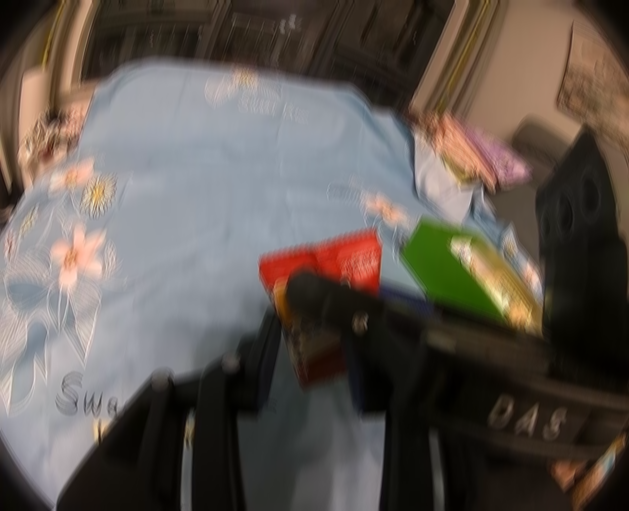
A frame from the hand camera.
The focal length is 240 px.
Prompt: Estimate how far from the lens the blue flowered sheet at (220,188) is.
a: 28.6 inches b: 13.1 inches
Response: b

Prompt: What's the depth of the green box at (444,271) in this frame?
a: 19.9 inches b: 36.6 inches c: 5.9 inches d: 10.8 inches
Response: d

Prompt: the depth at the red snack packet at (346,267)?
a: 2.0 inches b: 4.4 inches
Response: b

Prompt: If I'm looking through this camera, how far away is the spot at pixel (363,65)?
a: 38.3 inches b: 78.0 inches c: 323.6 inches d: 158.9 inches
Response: a

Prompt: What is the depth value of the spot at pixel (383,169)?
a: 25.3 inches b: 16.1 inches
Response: a

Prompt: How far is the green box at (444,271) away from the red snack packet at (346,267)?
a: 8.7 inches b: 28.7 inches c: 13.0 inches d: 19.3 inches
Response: a

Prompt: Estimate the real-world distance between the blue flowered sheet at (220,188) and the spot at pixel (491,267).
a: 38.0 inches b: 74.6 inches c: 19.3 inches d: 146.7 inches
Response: c

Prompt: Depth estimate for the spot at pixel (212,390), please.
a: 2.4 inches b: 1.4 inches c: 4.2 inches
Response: a

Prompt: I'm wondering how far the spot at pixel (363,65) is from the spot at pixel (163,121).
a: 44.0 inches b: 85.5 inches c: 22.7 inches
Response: a

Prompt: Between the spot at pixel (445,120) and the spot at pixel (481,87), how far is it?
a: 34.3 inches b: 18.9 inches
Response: a

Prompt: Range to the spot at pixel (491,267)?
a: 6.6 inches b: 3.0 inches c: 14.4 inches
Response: c

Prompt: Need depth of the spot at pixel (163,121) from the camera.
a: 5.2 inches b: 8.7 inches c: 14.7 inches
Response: c

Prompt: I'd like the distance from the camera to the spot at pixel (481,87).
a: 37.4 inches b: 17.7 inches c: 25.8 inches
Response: a

